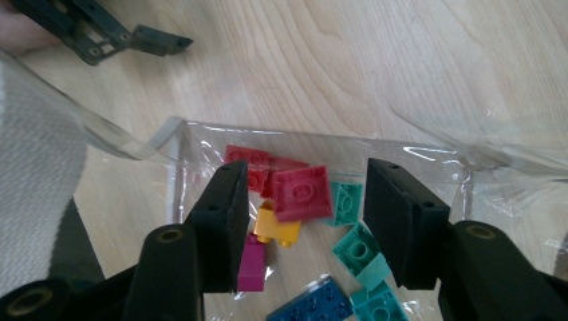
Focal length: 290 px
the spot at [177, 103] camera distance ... 23.9 cm
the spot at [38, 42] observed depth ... 22.1 cm
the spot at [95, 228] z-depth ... 24.7 cm
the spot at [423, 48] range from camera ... 22.5 cm
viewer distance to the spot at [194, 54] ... 23.8 cm
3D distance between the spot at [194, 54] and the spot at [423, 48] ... 18.2 cm
